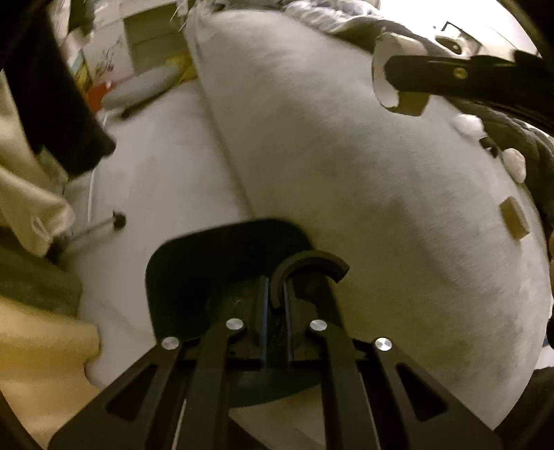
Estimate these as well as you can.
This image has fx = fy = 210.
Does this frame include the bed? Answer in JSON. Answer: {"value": true}
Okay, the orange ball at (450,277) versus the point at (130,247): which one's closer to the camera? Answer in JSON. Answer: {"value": null}
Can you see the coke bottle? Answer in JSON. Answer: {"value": false}
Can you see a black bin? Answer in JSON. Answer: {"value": true}
